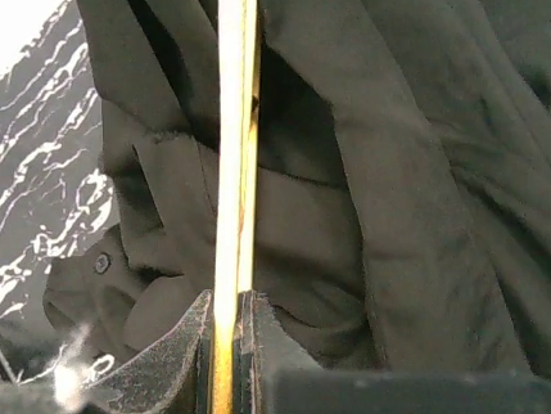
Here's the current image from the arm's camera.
Is the surface at 342,197 nearer to the camera than the surface at 26,243, or the other way round?
a: the surface at 26,243 b: the surface at 342,197
b
